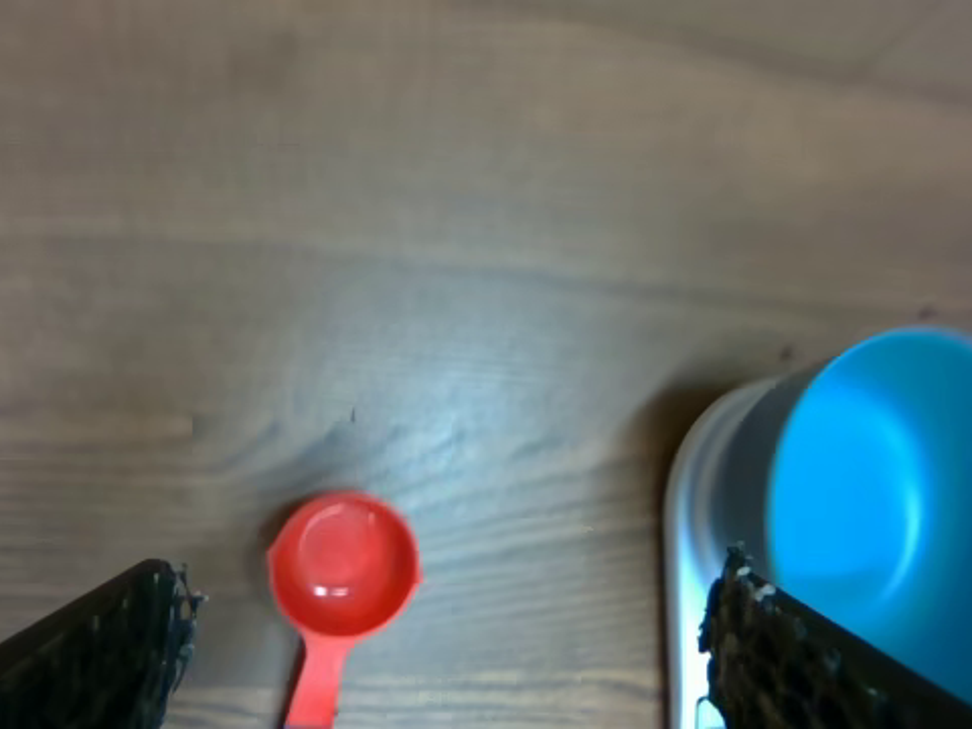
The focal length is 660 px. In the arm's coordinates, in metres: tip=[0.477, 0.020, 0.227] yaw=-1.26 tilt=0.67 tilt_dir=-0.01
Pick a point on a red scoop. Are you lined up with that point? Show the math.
Red scoop: pixel (345, 555)
Going straight down, the gripper lands at: (336, 515)
Offset right in the picture ≈ 0.006 m
Offset up in the picture ≈ -0.019 m
Picture right, in the arm's axes = (cos(yaw), sin(yaw)) = (cos(-1.26), sin(-1.26)) = (0.306, -0.952)
Picture up, in the arm's axes = (-sin(yaw), cos(yaw)) = (0.952, 0.306)
Move = offset right × picture right + offset up × picture up = 0.006 × (0.306, -0.952) + (-0.019) × (0.952, 0.306) = (-0.016, -0.012) m
Goal = tip + move = (0.477, 0.020) + (-0.016, -0.012) = (0.461, 0.008) m
Length of the move = √((-0.016)² + (-0.012)²) = 0.02000 m
Lined up (within 0.02 m)? 0.02000 ≥ 0.02, so no
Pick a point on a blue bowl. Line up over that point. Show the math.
Blue bowl: pixel (930, 517)
Going straight down, the gripper lands at: (336, 515)
Offset right in the picture ≈ 0.306 m
Offset up in the picture ≈ -0.002 m
Picture right, in the arm's axes = (cos(yaw), sin(yaw)) = (cos(-1.26), sin(-1.26)) = (0.306, -0.952)
Picture up, in the arm's axes = (-sin(yaw), cos(yaw)) = (0.952, 0.306)
Move = offset right × picture right + offset up × picture up = 0.306 × (0.306, -0.952) + (-0.002) × (0.952, 0.306) = (0.092, -0.292) m
Goal = tip + move = (0.477, 0.020) + (0.092, -0.292) = (0.569, -0.272) m
Length of the move = √(0.092² + (-0.292)²) = 0.306 m
Already lined up (within 0.02 m)? 0.306 ≥ 0.02, so no
